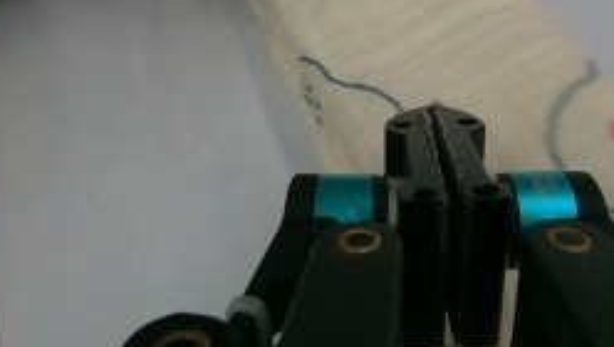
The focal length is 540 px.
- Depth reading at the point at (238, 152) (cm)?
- Looks like 17.6 cm.
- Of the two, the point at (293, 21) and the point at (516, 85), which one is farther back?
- Farther: the point at (293, 21)
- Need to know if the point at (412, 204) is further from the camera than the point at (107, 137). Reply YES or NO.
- NO
